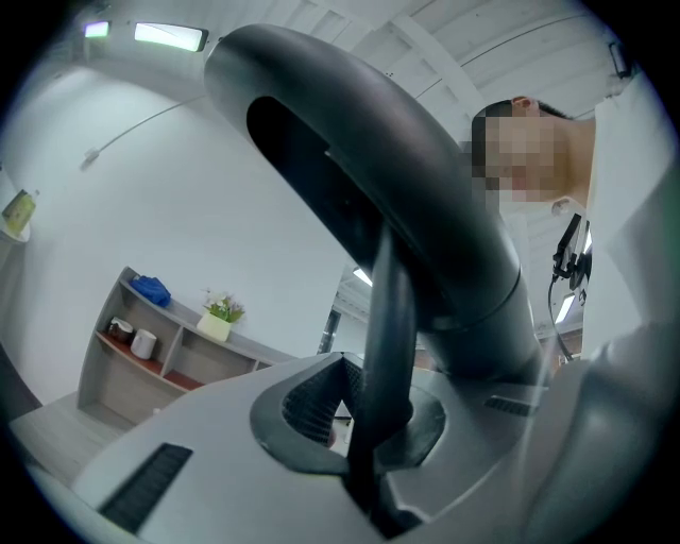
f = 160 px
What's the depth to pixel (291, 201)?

42.2 inches

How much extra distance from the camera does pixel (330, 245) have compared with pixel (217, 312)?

24.8 inches

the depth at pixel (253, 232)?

33.0 inches

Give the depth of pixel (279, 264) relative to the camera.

34.5 inches

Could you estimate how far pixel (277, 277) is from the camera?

33.3 inches

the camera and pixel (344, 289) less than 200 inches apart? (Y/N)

Y

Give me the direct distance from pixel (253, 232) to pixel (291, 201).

15.5 inches

